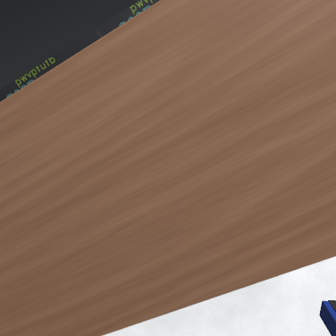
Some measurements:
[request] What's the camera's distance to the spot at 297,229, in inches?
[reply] 7.8 inches
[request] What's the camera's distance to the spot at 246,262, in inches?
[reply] 8.1 inches
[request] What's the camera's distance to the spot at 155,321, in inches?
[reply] 8.7 inches
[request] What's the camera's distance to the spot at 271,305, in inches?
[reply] 8.4 inches
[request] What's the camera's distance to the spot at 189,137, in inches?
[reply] 7.3 inches
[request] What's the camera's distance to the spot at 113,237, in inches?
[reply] 8.1 inches
